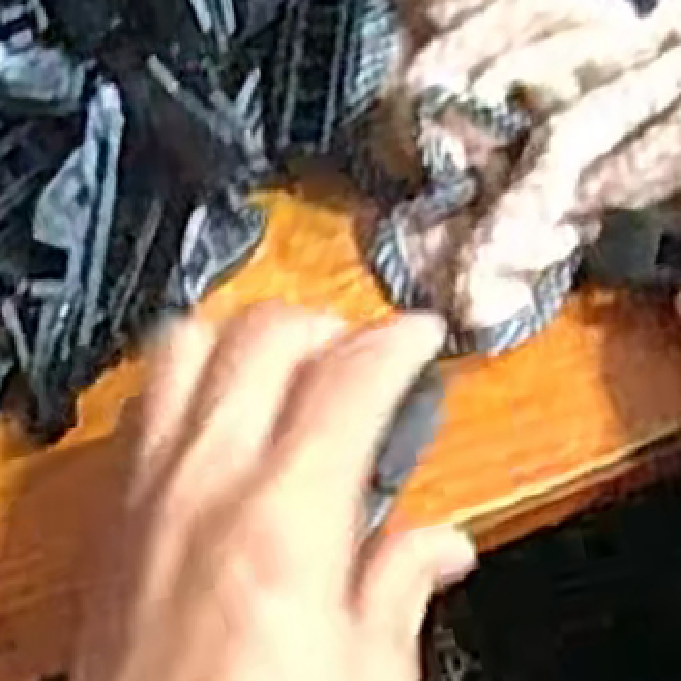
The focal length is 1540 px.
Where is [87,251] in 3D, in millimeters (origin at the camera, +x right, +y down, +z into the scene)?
(-59, -21, 357)

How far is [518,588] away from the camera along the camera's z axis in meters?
0.692

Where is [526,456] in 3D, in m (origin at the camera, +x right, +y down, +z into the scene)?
(0.044, 0.027, 0.371)

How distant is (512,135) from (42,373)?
0.125 m

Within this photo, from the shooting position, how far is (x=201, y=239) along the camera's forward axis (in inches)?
14.68

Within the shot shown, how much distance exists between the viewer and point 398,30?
15.41 inches

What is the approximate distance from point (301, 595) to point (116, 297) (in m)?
0.108

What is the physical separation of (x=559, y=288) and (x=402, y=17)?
0.080 m

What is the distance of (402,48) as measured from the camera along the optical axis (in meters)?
0.387

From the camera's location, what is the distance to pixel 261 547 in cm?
28.4

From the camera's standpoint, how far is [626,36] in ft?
1.234

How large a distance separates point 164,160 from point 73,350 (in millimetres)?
57

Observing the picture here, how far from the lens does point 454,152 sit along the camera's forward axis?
364mm

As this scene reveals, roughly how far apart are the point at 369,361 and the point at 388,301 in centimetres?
6.4

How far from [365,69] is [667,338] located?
100mm

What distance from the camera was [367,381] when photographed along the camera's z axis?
0.318 metres

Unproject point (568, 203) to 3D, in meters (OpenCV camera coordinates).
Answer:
(0.055, -0.033, 0.376)

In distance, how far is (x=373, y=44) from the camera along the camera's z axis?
39.1 centimetres
